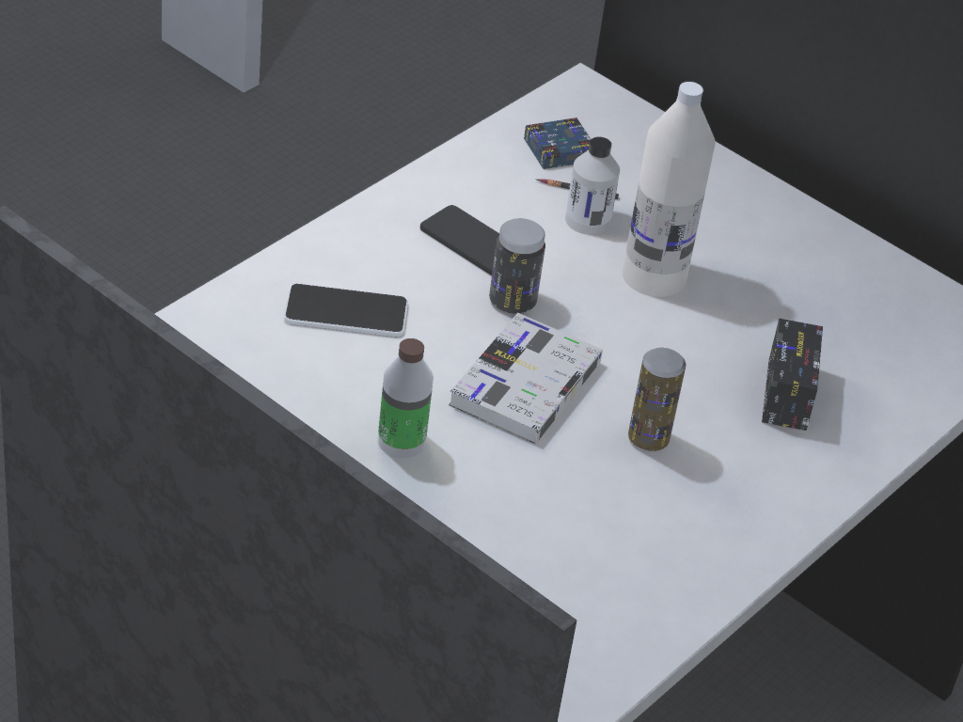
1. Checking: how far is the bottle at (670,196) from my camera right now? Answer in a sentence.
The bottle at (670,196) lies at roughly 3.0 metres from the camera.
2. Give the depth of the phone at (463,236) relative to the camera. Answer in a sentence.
From where the picture was taken, the phone at (463,236) is about 3.1 metres away.
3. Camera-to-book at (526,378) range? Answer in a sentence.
Measured from the camera, the book at (526,378) is 2.9 metres away.
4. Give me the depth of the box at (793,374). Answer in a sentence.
The distance from the camera to the box at (793,374) is 2.9 metres.
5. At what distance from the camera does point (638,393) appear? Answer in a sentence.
The estimated depth of point (638,393) from the camera is 2.8 metres.
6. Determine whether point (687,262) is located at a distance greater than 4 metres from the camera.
no
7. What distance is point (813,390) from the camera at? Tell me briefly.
The camera sees point (813,390) at a depth of 2.9 metres.
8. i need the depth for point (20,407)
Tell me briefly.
The camera's distance to point (20,407) comes out to 2.8 metres.
